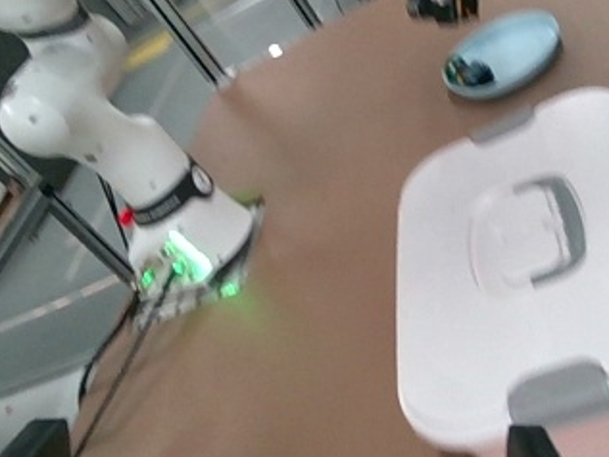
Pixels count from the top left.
Euclidean distance the surface at x=87, y=47 to the surface at x=292, y=150 (cm): 41.8
depth of the surface at x=227, y=371 (cm): 95.7
the surface at x=337, y=323 z-depth (cm): 90.0
camera-to-surface at x=229, y=250 distance (cm): 111.4
the surface at x=292, y=150 depth value (cm): 128.4
d(the surface at x=227, y=371, the surface at x=329, y=183) (cm): 33.5
lens-to-surface at x=72, y=150 distance (cm): 99.0
sensor-to-surface at x=329, y=183 distance (cm): 113.8
